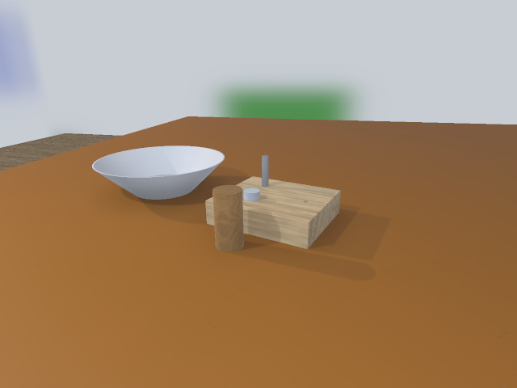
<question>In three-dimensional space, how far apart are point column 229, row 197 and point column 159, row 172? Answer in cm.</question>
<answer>~24.6 cm.</answer>
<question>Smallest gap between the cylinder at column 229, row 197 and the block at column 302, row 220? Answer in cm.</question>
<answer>~1.4 cm.</answer>
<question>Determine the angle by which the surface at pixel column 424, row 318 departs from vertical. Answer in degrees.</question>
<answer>~90 deg.</answer>
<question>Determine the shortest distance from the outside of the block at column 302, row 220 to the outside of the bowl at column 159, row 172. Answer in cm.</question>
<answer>~3.8 cm.</answer>
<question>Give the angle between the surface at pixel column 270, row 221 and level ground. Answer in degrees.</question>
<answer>~90 deg.</answer>
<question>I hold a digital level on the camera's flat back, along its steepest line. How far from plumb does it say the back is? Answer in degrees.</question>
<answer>~20 deg.</answer>
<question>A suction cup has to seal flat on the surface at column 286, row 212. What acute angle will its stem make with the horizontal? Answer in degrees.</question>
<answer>~90 deg.</answer>
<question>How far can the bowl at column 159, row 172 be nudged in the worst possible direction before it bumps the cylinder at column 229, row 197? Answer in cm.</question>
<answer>~9.0 cm.</answer>
